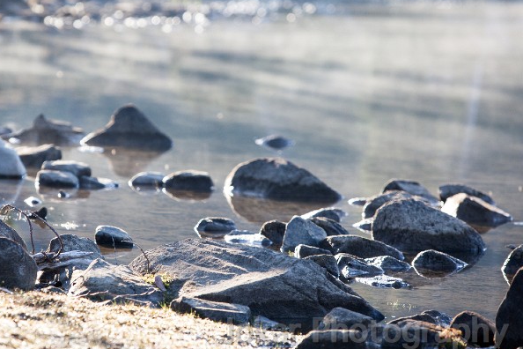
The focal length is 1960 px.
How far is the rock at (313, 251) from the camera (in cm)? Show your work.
Endpoints: (293, 252), (331, 252)
Actual span ≈ 34.5 cm
Apparent span = 331 − 293 = 38 px
Depth = focal length × actual span / apparent span = 1960 × 34.5 / 38 = 1779.5 cm
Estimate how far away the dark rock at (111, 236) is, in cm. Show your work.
Endpoints: (94, 236), (133, 240)
Actual span ≈ 36.5 cm
Apparent span = √((133 − 94)² + (240 − 236)²) = 39 px
Depth = focal length × actual span / apparent span = 1960 × 36.5 / 39 = 1834.4 cm
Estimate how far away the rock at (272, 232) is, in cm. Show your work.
Endpoints: (276, 220), (276, 247)
Actual span ≈ 27.3 cm
Apparent span = 247 − 220 = 27 px
Depth = focal length × actual span / apparent span = 1960 × 27.3 / 27 = 1981.8 cm
